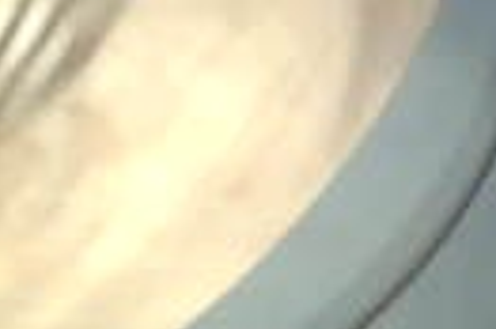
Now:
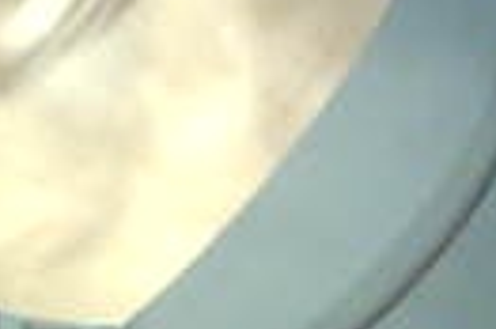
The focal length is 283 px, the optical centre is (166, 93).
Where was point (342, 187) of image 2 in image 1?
[341, 183]
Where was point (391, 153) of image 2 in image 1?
[389, 149]
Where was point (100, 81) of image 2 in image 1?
[203, 83]
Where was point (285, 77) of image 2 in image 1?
[363, 79]
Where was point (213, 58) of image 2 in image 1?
[319, 56]
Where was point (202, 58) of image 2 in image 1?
[310, 56]
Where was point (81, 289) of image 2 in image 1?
out of view
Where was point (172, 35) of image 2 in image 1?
[291, 25]
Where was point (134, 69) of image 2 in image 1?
[244, 68]
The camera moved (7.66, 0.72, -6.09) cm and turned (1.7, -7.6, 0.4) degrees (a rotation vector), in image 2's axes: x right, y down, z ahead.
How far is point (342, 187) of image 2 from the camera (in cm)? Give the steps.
In image 1: (341, 183)
Lens distortion: too large to triangulate
Depth by eye ≈ 59.7 cm
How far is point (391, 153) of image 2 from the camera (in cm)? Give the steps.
In image 1: (389, 149)
Lens distortion: too large to triangulate
Depth by eye ≈ 53.4 cm
